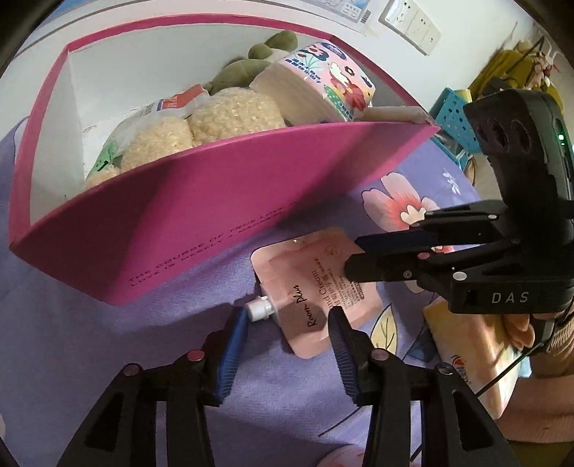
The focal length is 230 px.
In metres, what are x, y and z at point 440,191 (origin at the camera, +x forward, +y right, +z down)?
(0.290, 0.236, -0.071)

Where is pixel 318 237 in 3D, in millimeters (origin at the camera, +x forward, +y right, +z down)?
(156, 22, 3)

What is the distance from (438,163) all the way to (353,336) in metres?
0.418

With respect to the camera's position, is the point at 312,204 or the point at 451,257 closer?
the point at 451,257

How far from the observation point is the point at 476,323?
109 mm

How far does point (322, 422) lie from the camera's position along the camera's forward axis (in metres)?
0.097

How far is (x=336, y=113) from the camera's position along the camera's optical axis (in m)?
0.094

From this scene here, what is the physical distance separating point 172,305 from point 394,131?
0.162 m

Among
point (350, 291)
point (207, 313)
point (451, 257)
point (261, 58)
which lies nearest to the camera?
point (451, 257)

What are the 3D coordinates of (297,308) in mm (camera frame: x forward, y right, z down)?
(126, 6, 43)

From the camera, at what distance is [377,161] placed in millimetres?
160

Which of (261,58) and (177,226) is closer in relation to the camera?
(177,226)

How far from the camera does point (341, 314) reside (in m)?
0.104

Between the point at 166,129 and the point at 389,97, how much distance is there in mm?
220

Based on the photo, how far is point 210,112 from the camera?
87 millimetres

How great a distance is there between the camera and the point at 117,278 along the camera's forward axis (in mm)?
73

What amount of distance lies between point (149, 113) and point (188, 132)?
5.2 centimetres

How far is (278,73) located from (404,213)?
0.638 feet

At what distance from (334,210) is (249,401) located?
15.4 centimetres

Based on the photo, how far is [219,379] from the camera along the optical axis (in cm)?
6.6

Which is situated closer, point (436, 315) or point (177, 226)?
point (177, 226)

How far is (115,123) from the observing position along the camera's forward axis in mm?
145

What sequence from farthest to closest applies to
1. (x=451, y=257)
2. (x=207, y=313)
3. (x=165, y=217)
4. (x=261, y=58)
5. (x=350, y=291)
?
(x=261, y=58)
(x=350, y=291)
(x=207, y=313)
(x=451, y=257)
(x=165, y=217)
